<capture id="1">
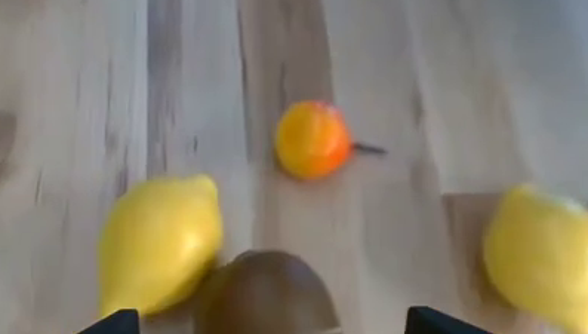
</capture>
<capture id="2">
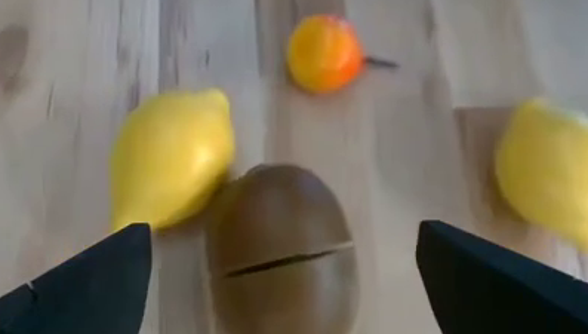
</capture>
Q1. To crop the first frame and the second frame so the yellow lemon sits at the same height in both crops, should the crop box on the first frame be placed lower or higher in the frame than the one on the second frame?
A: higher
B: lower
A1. B

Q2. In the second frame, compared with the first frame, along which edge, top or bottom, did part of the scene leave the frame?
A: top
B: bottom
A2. A

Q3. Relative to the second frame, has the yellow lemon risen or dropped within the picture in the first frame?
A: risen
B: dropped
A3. B

